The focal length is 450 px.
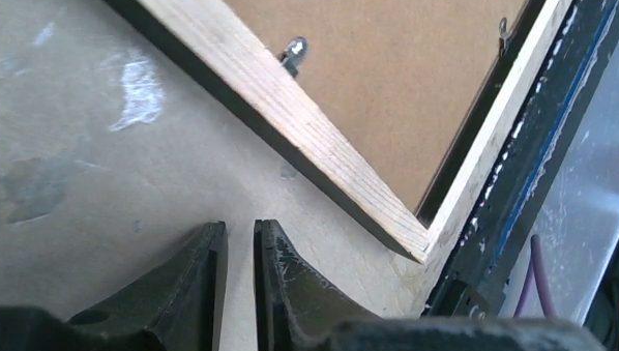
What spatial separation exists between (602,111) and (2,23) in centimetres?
52.1

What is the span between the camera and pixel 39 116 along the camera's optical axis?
0.326 ft

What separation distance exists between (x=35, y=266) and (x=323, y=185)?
0.102 m

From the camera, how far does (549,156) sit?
1.242 feet

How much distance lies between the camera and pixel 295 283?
91 mm

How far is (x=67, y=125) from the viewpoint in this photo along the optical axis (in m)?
0.105

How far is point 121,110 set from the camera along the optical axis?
114 mm

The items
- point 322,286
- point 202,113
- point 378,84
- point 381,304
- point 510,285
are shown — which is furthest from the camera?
point 510,285

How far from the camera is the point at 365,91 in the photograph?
0.571ft

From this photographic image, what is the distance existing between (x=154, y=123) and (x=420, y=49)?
122 mm

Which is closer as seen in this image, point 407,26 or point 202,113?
point 202,113

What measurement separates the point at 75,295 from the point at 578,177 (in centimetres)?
48.2

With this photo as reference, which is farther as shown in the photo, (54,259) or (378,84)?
(378,84)

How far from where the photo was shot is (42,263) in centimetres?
11.0

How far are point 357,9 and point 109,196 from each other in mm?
104

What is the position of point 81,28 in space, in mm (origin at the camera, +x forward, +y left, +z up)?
(101, 55, 35)

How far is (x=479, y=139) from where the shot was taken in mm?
238

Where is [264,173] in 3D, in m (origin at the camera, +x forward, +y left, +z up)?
(0.160, 0.017, 0.001)

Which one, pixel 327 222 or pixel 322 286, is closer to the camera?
pixel 322 286

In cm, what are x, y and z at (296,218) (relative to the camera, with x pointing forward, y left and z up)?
(18.0, 0.6, -1.7)

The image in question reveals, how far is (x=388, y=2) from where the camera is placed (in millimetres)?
168

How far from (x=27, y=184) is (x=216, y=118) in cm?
5.7

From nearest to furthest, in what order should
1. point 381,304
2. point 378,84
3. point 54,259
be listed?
point 54,259, point 378,84, point 381,304
